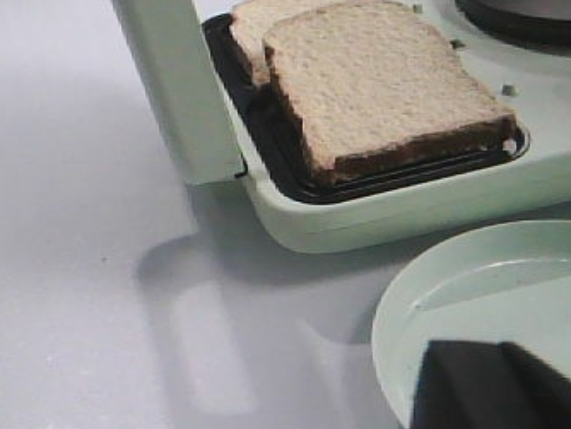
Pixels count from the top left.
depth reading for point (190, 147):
14.8 inches
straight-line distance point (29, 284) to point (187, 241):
3.8 inches
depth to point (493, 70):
20.4 inches
